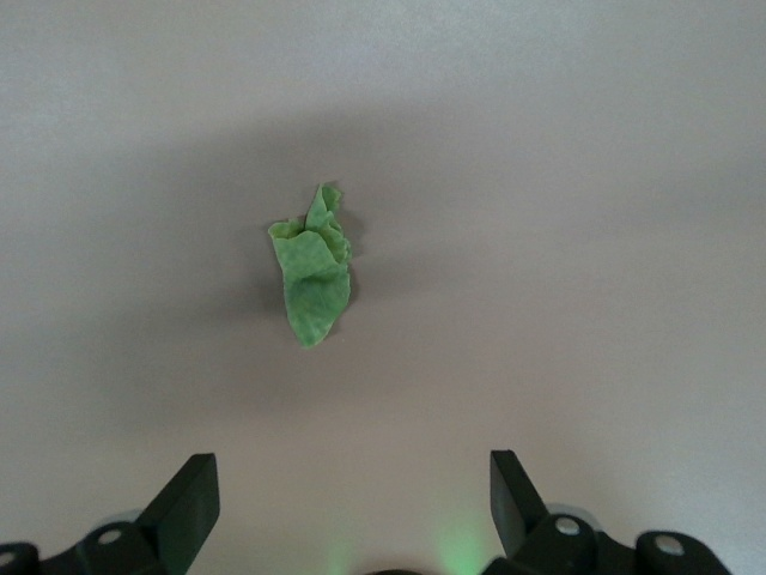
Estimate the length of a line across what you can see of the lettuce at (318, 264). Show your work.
Physical span ≈ 5.6 cm
Endpoints: (281, 272), (349, 259)
Span in the image = √((349 - 281)² + (272 - 259)²) = 69 px
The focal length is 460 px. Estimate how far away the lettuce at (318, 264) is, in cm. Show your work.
Distance from the camera = focal length × physical span / span in the image = 460 × 5.6 / 69 = 37.3 cm
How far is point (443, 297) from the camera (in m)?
0.411
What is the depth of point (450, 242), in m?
0.390
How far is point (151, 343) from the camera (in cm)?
42.9
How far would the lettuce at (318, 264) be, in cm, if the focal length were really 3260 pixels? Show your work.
Distance from the camera = focal length × physical span / span in the image = 3260 × 5.6 / 69 = 264.6 cm
